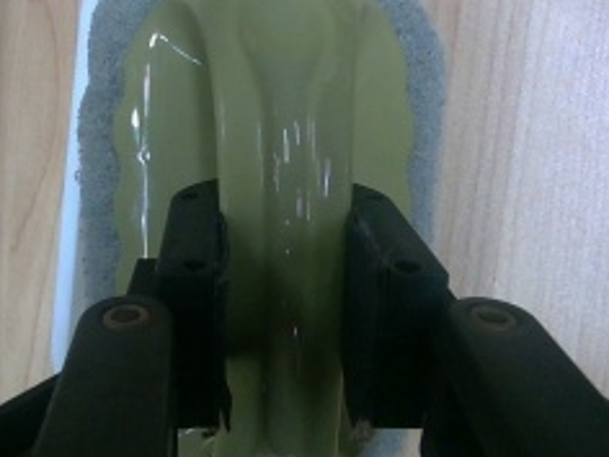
Input: Is the distance from the camera to the spot at pixel column 27, row 259 smaller than the distance from the camera to the spot at pixel column 385, row 109?
Output: Nope
Input: Is the distance from the camera to the spot at pixel column 316, row 14 smaller than the distance from the camera to the spot at pixel column 32, row 220?
Output: Yep
Input: What distance separates the green brush handle at column 277, row 161 from the camera?
Output: 9 cm or so.
Input: Find the distance between the spot at pixel column 347, row 293 and the camera.
Output: I'd say 9 cm.
Input: How far back from the lens is the spot at pixel column 269, row 107?
Output: 9 cm from the camera.
Input: How far is the spot at pixel column 249, row 73 from where the picture was taken?
Output: That's 9 cm.
Input: The green brush handle at column 277, row 161 is how far from the spot at pixel column 385, row 109?
Output: I get 3 cm.
